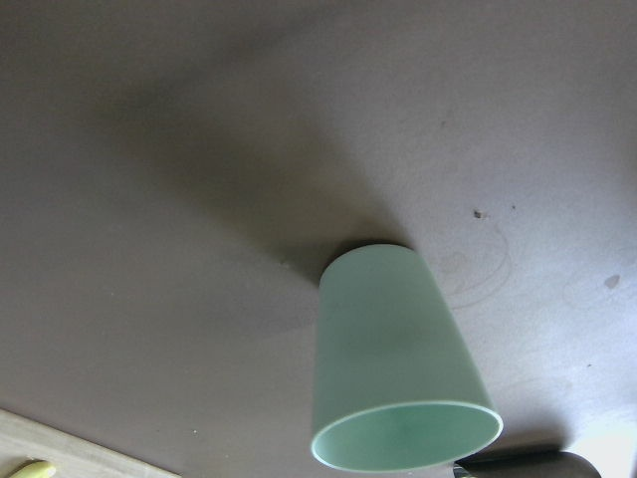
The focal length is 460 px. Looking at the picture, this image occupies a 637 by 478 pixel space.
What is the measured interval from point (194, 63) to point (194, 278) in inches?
4.43

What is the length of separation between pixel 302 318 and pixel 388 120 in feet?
0.43

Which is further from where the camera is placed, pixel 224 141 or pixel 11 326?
pixel 11 326

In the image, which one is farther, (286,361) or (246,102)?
(286,361)

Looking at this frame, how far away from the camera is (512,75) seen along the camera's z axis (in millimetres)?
163

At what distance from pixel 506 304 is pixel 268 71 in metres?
0.20

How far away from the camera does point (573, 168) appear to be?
19.7cm

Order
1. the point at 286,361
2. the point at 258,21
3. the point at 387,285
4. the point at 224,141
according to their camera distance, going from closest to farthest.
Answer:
1. the point at 258,21
2. the point at 224,141
3. the point at 387,285
4. the point at 286,361

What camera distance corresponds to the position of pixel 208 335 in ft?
0.88

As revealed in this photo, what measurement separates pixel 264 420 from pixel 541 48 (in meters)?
0.32

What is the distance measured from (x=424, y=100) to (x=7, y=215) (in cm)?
17.3

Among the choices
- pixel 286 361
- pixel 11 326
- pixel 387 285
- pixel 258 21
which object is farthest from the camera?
pixel 286 361

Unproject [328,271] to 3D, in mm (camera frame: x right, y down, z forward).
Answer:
(4, 16, 223)

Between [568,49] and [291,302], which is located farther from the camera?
[291,302]

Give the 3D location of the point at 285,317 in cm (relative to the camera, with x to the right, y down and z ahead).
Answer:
(-2.0, 4.5, 26.1)

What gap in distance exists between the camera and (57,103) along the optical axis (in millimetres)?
156

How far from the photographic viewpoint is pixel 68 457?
0.34 metres

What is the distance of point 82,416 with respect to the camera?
1.088 feet

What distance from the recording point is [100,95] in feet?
0.51

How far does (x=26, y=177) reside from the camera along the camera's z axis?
0.18m

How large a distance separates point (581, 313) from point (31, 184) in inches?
11.91

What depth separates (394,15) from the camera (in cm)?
14.4

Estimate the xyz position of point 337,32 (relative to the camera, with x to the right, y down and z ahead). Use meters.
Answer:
(0.006, -0.065, 0.147)
